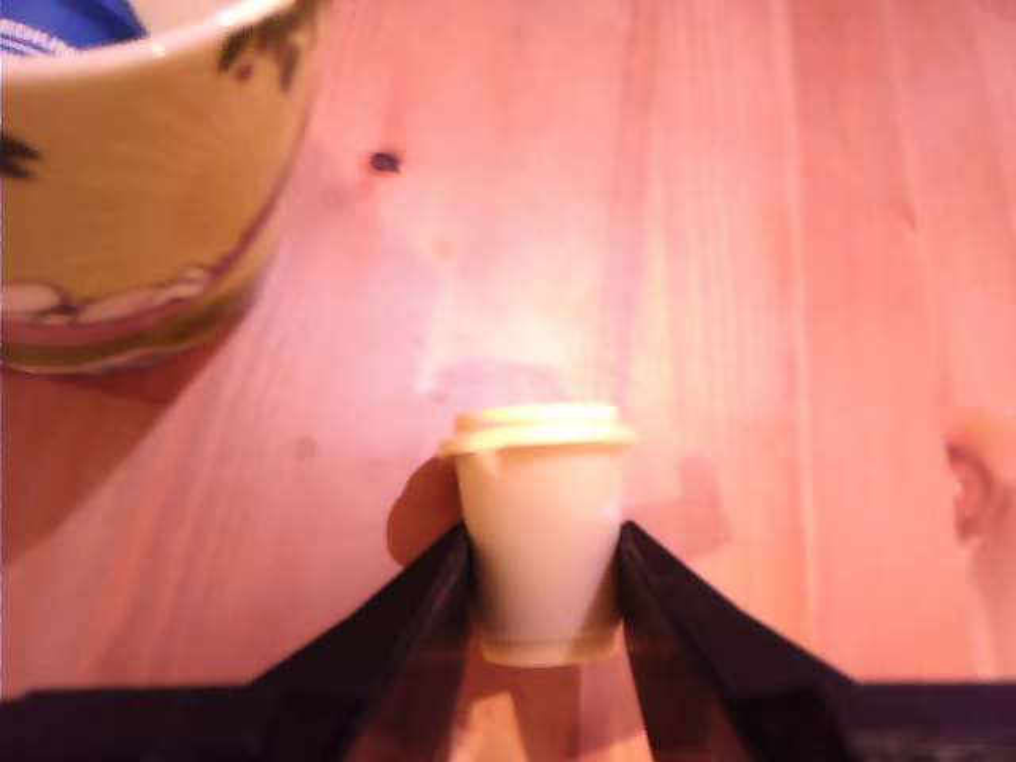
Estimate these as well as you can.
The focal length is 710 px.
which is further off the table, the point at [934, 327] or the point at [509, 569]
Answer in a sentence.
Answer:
The point at [509, 569] is higher.
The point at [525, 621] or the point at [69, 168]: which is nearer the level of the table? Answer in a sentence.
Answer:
The point at [525, 621] is lower.
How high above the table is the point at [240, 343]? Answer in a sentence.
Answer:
Its height is 0 millimeters.
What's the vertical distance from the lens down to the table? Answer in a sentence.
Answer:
The camera is at 138 millimeters.
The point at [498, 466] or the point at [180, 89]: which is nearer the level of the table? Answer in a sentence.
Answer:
The point at [498, 466] is lower.
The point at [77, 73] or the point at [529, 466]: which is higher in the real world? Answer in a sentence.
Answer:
It's the point at [77, 73].
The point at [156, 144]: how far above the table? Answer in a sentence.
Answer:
Its height is 67 millimeters.
